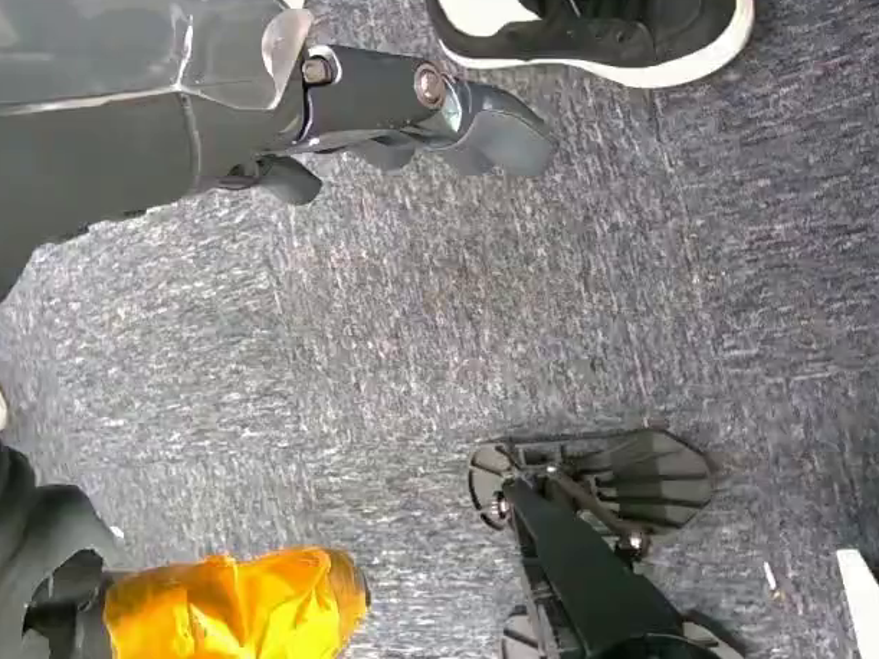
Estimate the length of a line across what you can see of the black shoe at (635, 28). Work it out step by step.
Physical span ~ 26.5 cm
Edge pixels: (435, 28), (751, 28)
Span in the image = 751 - 435 = 316 px
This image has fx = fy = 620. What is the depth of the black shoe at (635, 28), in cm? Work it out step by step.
Depth = focal length * physical span / span in the image = 620 * 26.5 / 316 = 52.0 cm
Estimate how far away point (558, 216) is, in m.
0.604
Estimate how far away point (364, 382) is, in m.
0.730
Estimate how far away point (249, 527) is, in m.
0.840
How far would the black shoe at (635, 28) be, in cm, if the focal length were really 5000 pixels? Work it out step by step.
Depth = focal length * physical span / span in the image = 5000 * 26.5 / 316 = 419.3 cm
